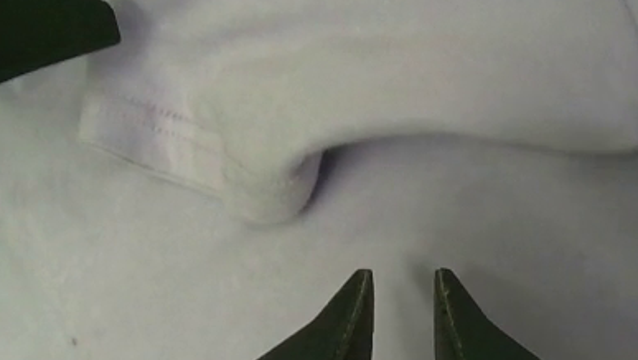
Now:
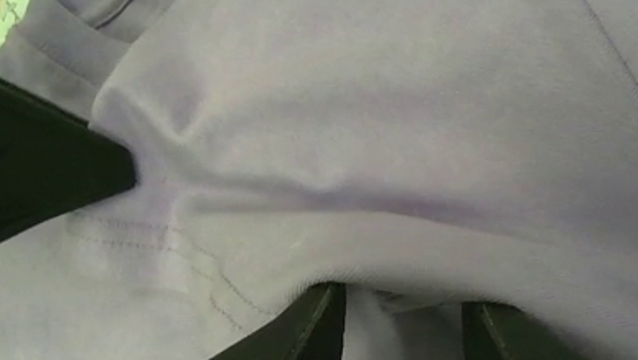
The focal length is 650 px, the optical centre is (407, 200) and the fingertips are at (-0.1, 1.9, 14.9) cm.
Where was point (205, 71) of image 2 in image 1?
out of view
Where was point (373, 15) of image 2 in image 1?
out of view
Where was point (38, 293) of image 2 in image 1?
[45, 160]
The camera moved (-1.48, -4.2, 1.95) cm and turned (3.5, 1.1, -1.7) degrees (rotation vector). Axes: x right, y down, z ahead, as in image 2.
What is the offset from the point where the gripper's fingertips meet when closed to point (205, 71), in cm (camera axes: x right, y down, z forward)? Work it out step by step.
In image 1: out of view, so can't triangulate
Estimated depth: about 19.6 cm
Right of the camera = (x - centre x) * depth / focal length = (205 - 407) * 19.6 / 650 = -6.1 cm
Down from the camera = (y - centre y) * depth / focal length = (71 - 200) * 19.6 / 650 = -3.9 cm
Offset = (right, down, depth) - fingertips = (-6.1, -3.9, 19.6) - (-0.1, 1.9, 14.9) = (-6.0, -5.8, 4.7) cm
Between the fingers? no
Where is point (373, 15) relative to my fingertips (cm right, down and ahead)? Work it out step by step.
In image 1: out of view, so can't triangulate
Estimated depth: about 17.0 cm
Right of the camera = (x - centre x) * depth / focal length = (373 - 407) * 17.0 / 650 = -0.9 cm
Down from the camera = (y - centre y) * depth / focal length = (15 - 200) * 17.0 / 650 = -4.8 cm
Offset = (right, down, depth) - fingertips = (-0.9, -4.8, 17.0) - (-0.1, 1.9, 14.9) = (-0.8, -6.7, 2.1) cm
Between the fingers? no
